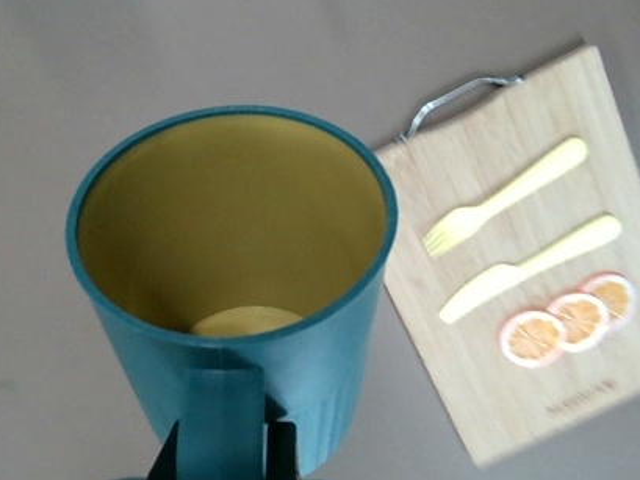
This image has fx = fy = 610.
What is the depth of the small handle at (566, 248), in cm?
52.4
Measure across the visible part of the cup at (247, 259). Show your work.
Actual span: about 11.5 cm
Edges: (181, 115), (334, 449)
Apparent span = sqrt((334 - 181)^2 + (449 - 115)^2) = 367 px
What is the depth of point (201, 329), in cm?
24.1
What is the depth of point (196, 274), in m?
0.224
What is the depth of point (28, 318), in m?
0.549
